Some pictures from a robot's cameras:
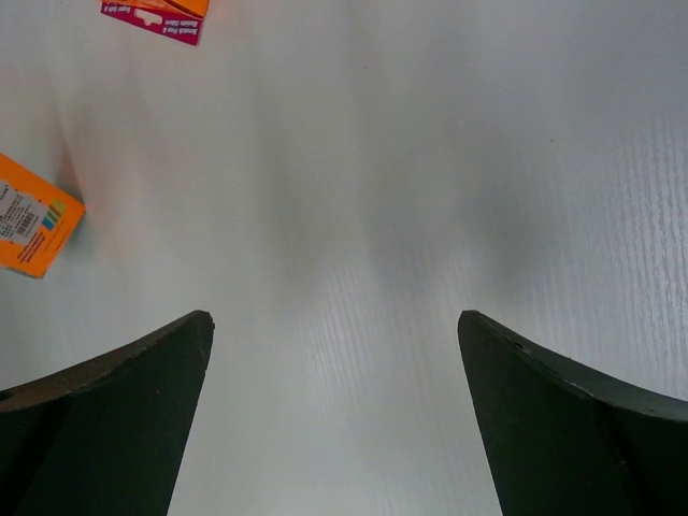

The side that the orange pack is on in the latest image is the left.
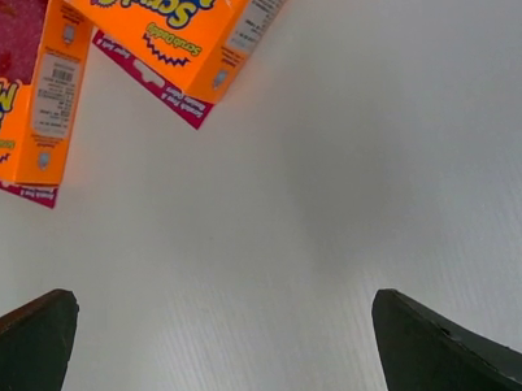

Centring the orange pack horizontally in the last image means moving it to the right.
